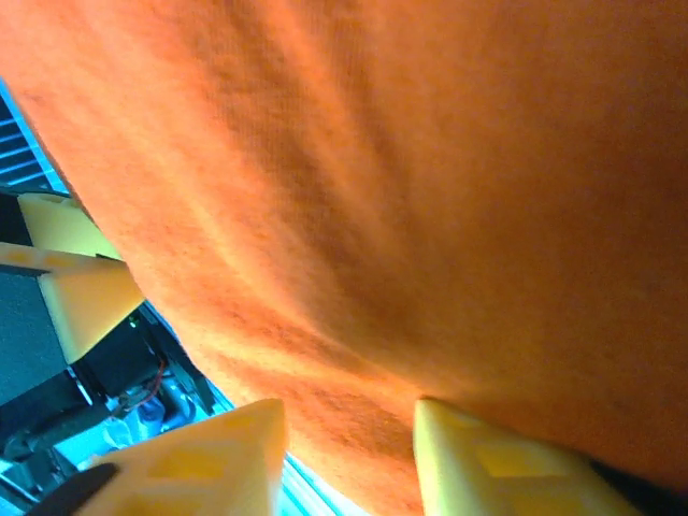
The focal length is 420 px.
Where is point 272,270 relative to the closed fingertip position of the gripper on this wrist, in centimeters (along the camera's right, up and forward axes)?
(-1.9, 3.3, 1.0)

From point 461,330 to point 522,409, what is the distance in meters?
0.018

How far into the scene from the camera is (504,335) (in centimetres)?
7.3

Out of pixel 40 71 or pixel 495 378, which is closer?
pixel 495 378

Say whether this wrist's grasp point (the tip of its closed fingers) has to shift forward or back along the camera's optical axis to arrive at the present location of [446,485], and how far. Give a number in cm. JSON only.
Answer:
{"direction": "back", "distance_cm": 1.9}

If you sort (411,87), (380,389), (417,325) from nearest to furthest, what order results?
(411,87) → (417,325) → (380,389)

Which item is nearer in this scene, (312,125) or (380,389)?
(312,125)

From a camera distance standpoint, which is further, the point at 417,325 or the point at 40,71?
the point at 40,71

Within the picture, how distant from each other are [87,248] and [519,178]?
0.714 ft

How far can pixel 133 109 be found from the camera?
108 mm

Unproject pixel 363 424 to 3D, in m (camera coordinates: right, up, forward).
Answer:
(0.005, -0.044, 0.115)

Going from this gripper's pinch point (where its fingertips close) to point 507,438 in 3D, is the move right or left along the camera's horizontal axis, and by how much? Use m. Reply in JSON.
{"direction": "right", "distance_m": 0.026}

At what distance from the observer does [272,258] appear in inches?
3.97

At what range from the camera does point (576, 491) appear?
0.057 metres

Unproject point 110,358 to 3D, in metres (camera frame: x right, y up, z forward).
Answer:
(-0.216, -0.088, 0.383)

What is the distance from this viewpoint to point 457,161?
0.207ft

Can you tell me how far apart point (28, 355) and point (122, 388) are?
276mm

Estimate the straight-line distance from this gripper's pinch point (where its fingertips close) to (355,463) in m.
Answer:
0.041

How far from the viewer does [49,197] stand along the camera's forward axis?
0.206m

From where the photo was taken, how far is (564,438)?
7.1 centimetres

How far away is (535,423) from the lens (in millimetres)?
77

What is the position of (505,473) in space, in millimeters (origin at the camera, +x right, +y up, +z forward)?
(24, -32, 63)

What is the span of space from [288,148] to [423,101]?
3.1 centimetres

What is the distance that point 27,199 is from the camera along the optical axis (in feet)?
0.648

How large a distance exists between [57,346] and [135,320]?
0.270 meters

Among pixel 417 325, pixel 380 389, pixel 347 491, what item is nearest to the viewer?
pixel 417 325

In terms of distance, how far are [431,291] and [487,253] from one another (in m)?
0.015
